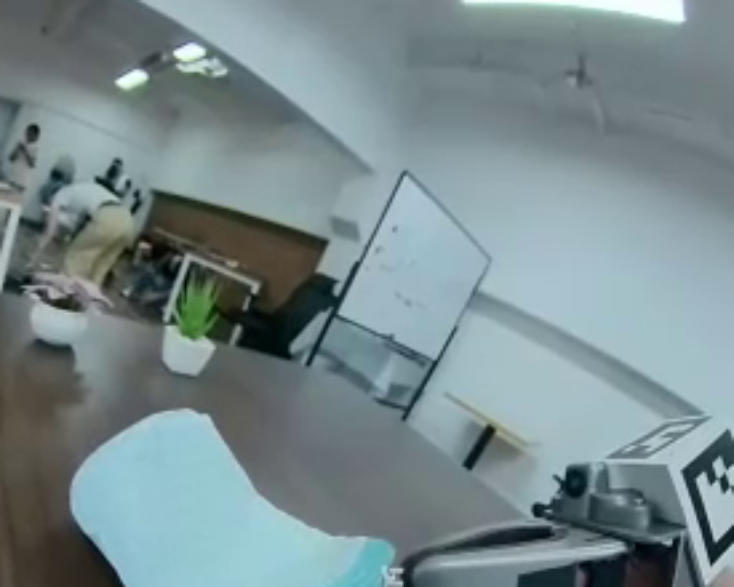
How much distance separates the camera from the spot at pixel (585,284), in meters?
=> 2.863 m
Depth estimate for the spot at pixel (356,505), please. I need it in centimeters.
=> 35.8 cm
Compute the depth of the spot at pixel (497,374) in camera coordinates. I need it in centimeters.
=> 303.6 cm
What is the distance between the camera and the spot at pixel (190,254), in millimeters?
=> 3700 mm
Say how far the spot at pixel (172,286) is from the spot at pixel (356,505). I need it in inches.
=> 162.1 in
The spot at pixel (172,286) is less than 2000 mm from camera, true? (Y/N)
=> N
